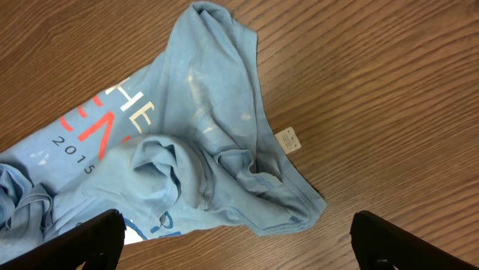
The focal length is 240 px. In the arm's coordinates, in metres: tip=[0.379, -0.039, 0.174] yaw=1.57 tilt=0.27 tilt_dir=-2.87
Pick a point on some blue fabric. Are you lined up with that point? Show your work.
Blue fabric: at (163, 152)
Where the gripper would land: (250, 139)
Gap right in the picture ≈ -0.075 m
Gap up in the picture ≈ -0.003 m
Picture right, in the arm's axes = (cos(yaw), sin(yaw)) = (cos(1.57), sin(1.57)) = (0.001, 1.000)
Picture up, in the arm's axes = (-sin(yaw), cos(yaw)) = (-1.000, 0.001)
Move = gap right × picture right + gap up × picture up = -0.075 × (0.001, 1.000) + (-0.003) × (-1.000, 0.001) = (0.003, -0.075) m
New position = tip + move = (0.379, -0.039) + (0.003, -0.075) = (0.382, -0.114) m
Length of the move = √(0.003² + (-0.075)²) = 0.075 m
Lined up (within 0.02 m)? 0.075 ≥ 0.02, so no
